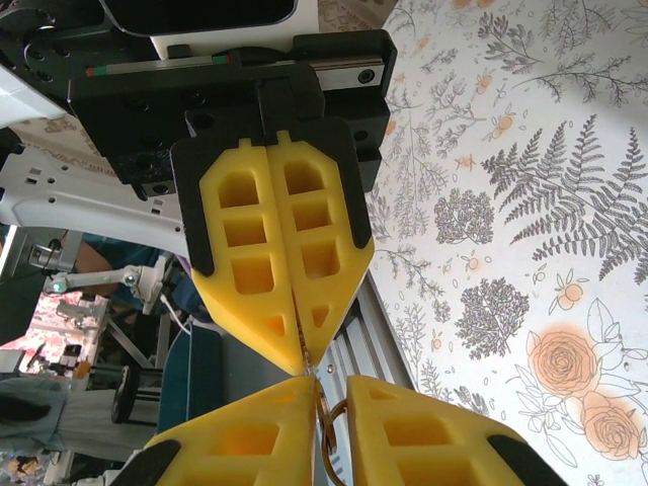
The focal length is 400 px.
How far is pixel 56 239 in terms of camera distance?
0.840 m

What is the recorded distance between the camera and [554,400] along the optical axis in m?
0.238

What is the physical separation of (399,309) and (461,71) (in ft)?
0.803

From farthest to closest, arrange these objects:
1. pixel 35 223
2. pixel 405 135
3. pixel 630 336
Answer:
pixel 405 135 > pixel 35 223 > pixel 630 336

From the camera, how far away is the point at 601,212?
24.5 cm

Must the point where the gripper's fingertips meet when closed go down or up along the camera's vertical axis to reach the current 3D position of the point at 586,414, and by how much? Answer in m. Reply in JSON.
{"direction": "down", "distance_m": 0.062}

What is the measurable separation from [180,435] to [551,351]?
0.821ft

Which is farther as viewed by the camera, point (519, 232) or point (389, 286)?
point (389, 286)

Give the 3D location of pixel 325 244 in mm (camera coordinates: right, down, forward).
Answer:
(0, 1, 110)

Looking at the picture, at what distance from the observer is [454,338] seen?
31.4 centimetres

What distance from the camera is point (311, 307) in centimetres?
10.6

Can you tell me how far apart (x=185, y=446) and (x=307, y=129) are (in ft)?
0.276

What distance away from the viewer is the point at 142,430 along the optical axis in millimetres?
2266

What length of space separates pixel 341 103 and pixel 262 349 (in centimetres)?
9.2

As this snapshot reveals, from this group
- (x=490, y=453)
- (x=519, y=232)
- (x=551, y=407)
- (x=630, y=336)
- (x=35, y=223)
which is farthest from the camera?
(x=35, y=223)

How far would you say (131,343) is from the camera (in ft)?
11.604

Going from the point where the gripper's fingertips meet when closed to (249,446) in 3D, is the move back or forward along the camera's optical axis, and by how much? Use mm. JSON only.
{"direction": "back", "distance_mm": 22}

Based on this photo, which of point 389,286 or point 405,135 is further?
point 405,135

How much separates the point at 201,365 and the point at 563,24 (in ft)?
2.126

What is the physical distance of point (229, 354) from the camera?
693 millimetres

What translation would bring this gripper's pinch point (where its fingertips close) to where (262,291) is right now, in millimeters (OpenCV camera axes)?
(-20, -22, 22)

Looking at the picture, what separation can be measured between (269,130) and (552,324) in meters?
0.230

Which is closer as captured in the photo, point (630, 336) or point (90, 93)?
point (90, 93)

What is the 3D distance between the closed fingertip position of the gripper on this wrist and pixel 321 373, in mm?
377

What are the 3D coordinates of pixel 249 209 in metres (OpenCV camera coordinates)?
(-0.021, -0.009, 0.106)

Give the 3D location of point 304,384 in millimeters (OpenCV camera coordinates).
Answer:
(-5, 30, 84)

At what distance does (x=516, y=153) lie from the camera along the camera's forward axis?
1.023 ft
